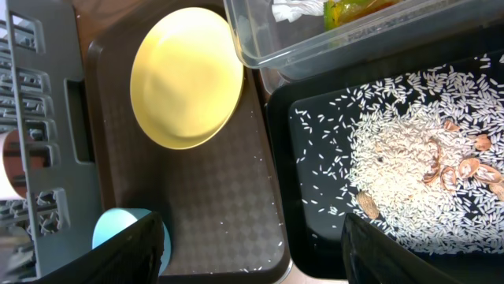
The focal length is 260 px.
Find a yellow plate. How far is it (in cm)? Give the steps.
Location: (187, 67)
Edge pixels: (163, 18), (206, 140)
Apparent size = √((206 − 163)² + (140 − 18)²) = 129 px
Real size ≈ 18.0 cm
Distance from the camera = focal length × real size / apparent size = 260 × 18.0 / 129 = 36.3 cm
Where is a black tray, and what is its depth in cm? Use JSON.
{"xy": [317, 259], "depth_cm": 27.0}
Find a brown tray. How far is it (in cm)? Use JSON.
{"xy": [207, 184], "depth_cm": 33.6}
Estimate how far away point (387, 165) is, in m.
0.245
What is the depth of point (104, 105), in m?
0.429
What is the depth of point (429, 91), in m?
0.231
